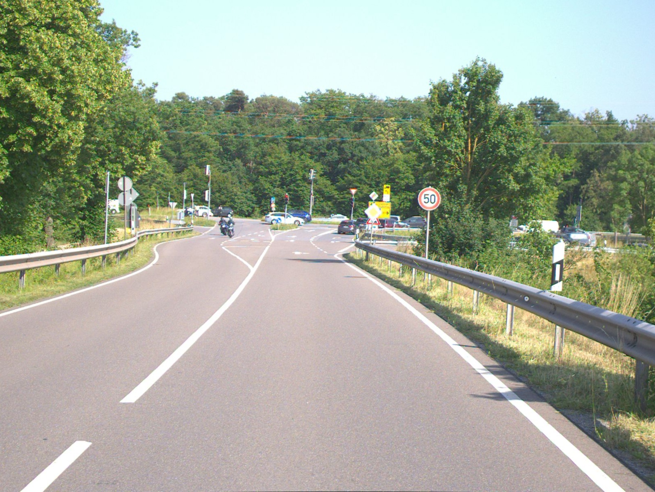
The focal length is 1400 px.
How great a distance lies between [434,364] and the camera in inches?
589

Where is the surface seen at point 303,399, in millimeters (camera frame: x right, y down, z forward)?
(-199, 1293, 11894)

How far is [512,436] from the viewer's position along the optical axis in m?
9.94

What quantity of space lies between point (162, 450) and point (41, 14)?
93.9 feet

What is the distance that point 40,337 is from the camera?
58.5 feet

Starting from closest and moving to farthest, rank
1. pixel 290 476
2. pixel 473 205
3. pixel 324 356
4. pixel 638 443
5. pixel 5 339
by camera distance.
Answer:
pixel 290 476 < pixel 638 443 < pixel 324 356 < pixel 5 339 < pixel 473 205

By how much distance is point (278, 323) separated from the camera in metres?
20.6

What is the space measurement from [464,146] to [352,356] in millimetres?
33738

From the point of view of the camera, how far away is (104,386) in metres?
12.6

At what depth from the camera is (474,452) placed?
933cm

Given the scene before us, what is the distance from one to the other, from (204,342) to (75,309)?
250 inches

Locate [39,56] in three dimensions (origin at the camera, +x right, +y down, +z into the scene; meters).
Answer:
(-7.52, -4.92, 36.69)

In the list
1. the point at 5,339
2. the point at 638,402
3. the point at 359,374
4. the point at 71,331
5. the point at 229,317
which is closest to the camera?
the point at 638,402

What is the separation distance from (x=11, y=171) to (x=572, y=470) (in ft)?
93.6

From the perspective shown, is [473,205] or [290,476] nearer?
[290,476]

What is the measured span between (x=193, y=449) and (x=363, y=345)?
8.00 meters

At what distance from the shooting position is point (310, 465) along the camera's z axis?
8.80 meters

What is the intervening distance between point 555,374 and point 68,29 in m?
26.4

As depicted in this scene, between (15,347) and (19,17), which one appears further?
(19,17)

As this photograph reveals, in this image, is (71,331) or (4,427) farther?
(71,331)

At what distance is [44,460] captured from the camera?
879 centimetres

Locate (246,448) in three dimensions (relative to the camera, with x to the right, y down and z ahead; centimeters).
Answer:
(-54, 134, 938)

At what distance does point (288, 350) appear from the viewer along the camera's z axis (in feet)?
53.7
